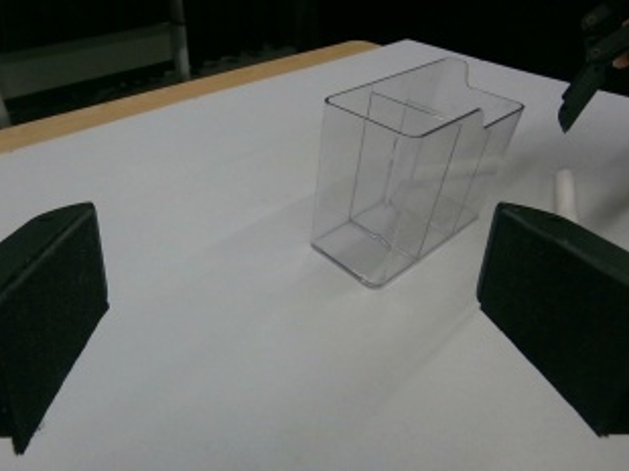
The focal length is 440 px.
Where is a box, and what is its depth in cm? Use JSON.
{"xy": [410, 173], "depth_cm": 22.1}
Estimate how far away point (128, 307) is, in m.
0.259
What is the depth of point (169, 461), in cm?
18.9
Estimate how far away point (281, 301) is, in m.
0.264
